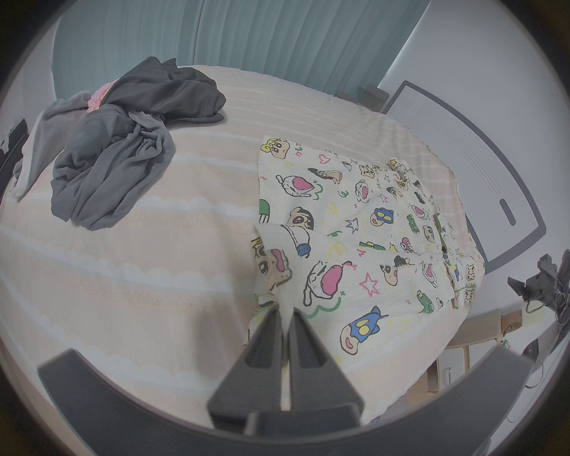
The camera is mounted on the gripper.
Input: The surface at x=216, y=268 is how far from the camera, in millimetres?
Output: About 123 mm.
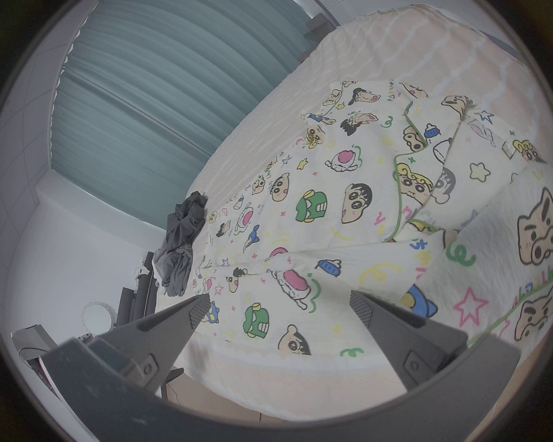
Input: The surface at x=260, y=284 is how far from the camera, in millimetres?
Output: About 182 mm.
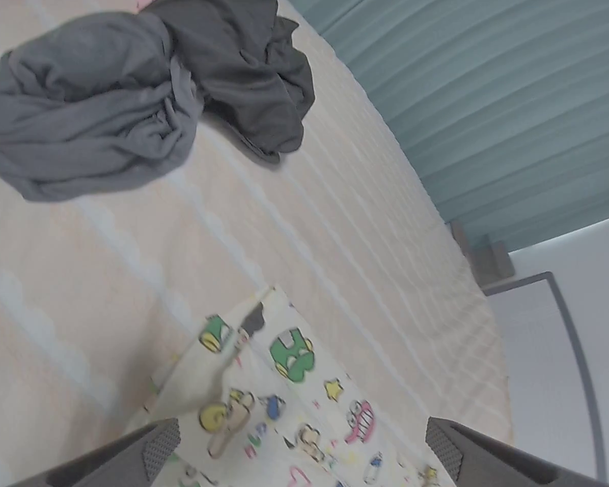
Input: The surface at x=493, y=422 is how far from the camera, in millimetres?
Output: About 530 mm.
